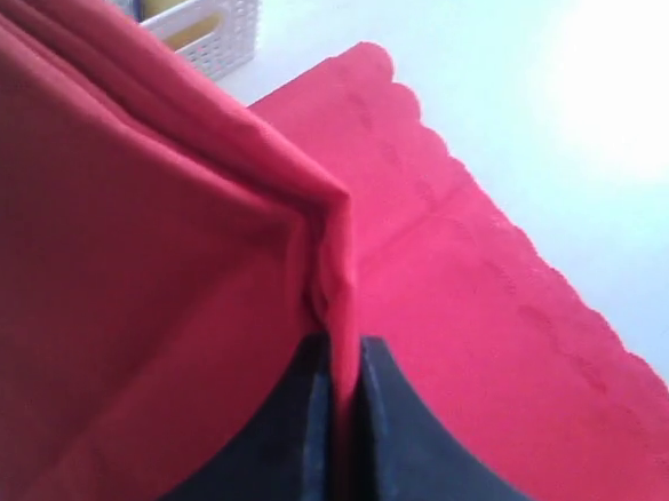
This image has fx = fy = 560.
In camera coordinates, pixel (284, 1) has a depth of 42.1 cm.
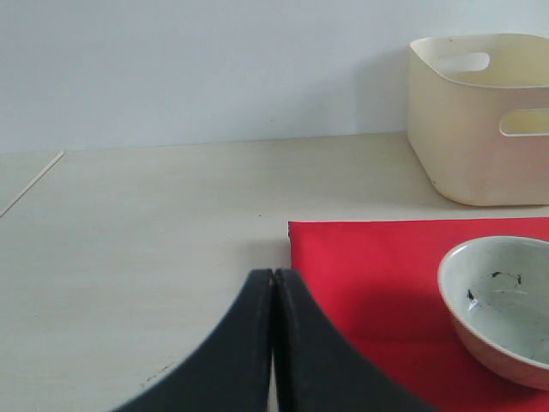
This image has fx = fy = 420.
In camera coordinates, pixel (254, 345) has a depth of 7.8 cm.
